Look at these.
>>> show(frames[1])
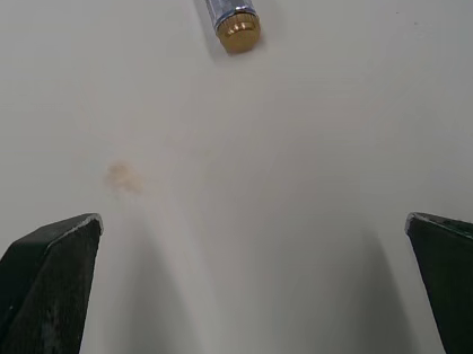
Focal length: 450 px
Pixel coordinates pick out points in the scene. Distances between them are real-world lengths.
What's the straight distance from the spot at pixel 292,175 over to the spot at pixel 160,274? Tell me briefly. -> Approximately 48 millimetres.
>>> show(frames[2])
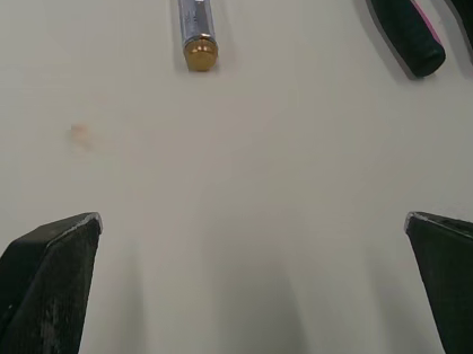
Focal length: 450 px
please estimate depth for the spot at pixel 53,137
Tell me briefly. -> Around 163 millimetres.
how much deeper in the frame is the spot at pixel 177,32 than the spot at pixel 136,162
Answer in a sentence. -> My estimate is 35 millimetres.
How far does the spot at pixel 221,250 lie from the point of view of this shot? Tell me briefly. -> Looks like 147 millimetres.
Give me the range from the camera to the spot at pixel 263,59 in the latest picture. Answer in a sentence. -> I'd say 192 millimetres.
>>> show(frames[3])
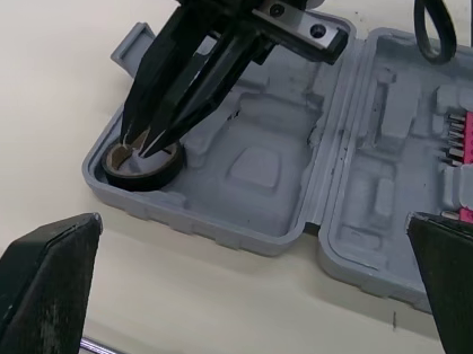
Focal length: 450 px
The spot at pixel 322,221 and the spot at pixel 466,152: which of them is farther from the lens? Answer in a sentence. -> I'd go with the spot at pixel 466,152.
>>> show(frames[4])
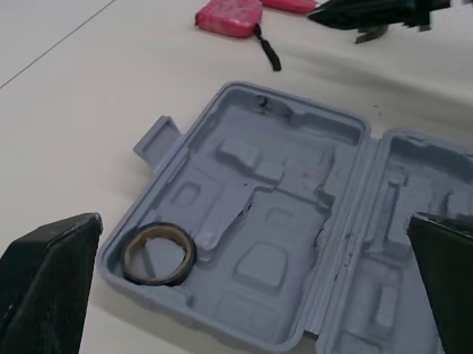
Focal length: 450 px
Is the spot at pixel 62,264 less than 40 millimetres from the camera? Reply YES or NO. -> NO.
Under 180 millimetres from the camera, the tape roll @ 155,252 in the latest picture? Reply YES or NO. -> NO.
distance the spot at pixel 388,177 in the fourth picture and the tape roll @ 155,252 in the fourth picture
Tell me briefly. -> Estimated: 165 millimetres.
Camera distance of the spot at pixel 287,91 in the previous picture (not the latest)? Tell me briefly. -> Somewhere near 297 millimetres.
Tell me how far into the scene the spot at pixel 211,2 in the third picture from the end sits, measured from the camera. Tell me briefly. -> Depth: 206 millimetres.
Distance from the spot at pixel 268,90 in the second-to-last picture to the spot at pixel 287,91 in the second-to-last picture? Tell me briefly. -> Roughly 13 millimetres.
